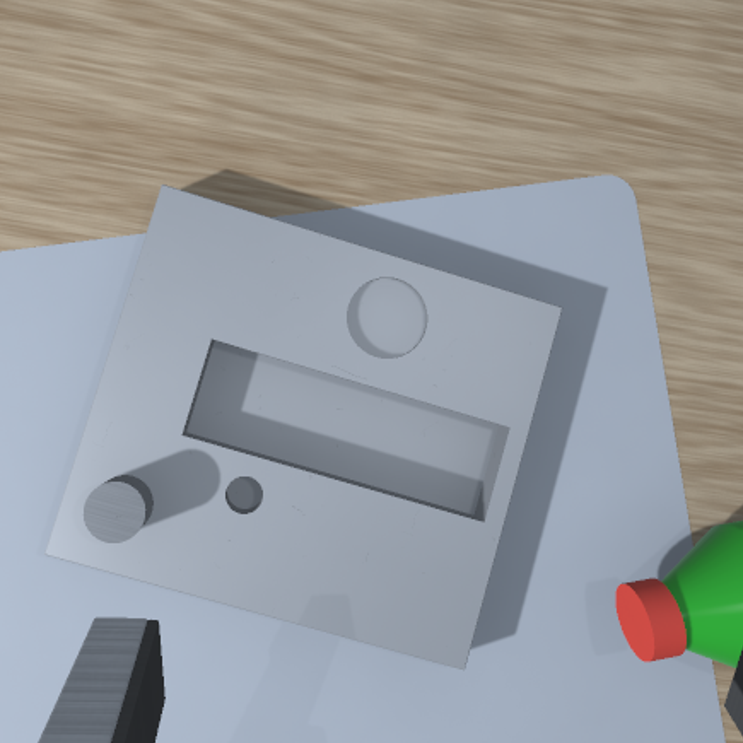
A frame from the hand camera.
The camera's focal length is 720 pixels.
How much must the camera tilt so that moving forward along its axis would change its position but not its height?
82 degrees
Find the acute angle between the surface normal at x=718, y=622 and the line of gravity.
30 degrees
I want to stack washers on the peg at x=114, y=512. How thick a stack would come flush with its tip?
2 centimetres
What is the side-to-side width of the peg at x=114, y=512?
2 centimetres
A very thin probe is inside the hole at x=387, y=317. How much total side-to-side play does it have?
3 centimetres
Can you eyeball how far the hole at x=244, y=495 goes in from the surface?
1 centimetre
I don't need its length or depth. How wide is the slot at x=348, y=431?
4 centimetres
